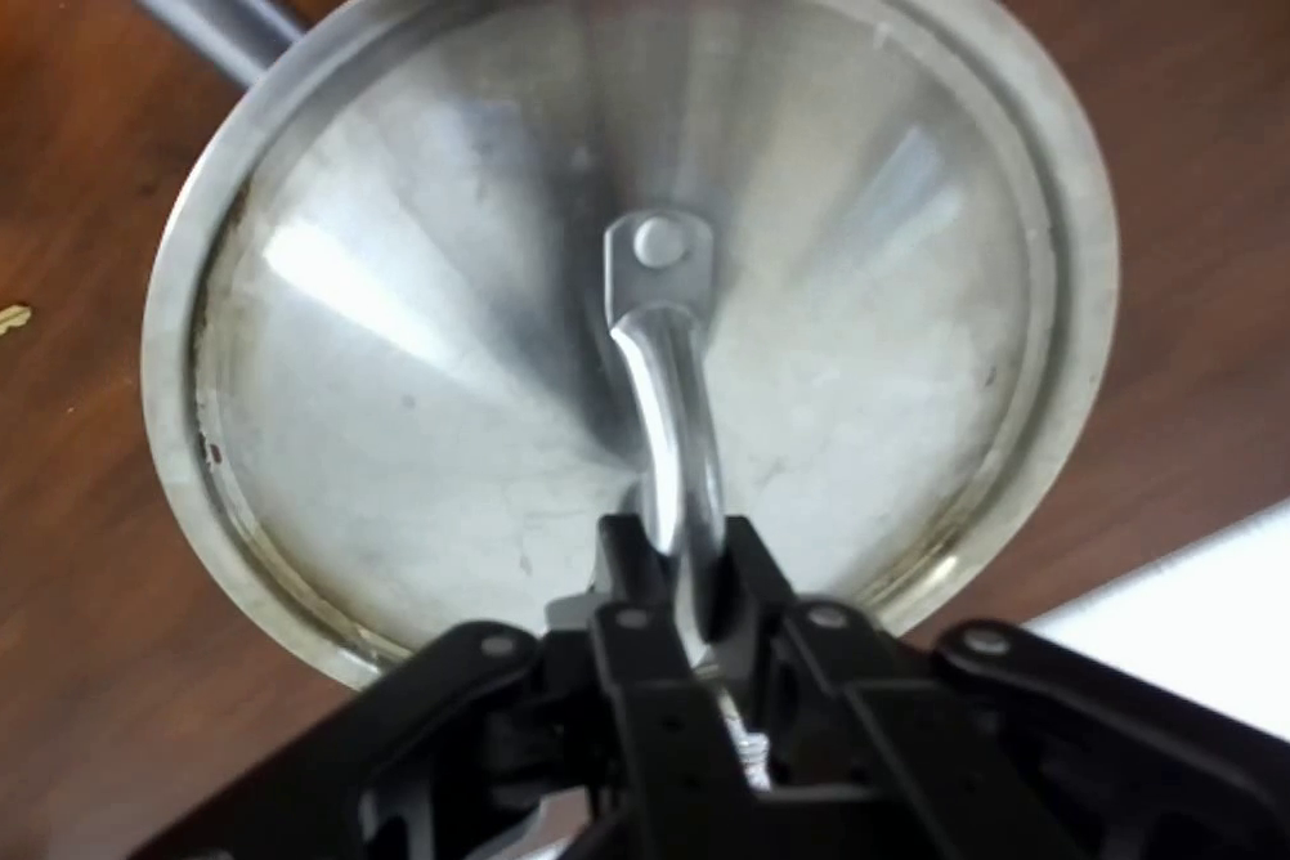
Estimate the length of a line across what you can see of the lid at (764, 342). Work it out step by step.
True span ≈ 18.5 cm
Endpoints: (144, 342), (1107, 342)
Span in pixels = 1107 - 144 = 963 px
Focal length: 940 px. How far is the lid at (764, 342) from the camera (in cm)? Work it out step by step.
Depth = focal length · true span / span in pixels = 940 · 18.5 / 963 = 18.1 cm
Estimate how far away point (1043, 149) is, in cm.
16.3
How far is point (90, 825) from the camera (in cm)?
63.3
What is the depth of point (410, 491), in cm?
19.5
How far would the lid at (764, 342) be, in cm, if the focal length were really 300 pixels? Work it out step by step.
Depth = focal length · true span / span in pixels = 300 · 18.5 / 963 = 5.8 cm
